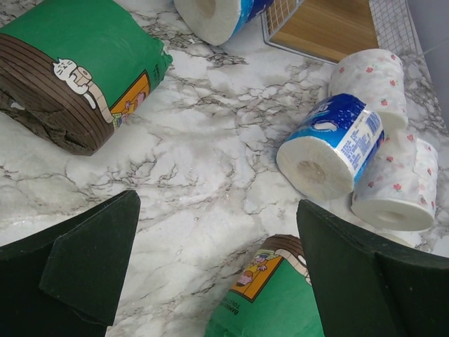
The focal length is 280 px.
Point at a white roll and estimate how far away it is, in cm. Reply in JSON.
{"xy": [395, 193], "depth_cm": 37.6}
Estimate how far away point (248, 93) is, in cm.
41.3
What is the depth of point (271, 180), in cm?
39.4
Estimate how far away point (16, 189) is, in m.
0.259
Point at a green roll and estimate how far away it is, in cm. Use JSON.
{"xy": [80, 66], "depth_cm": 21.2}
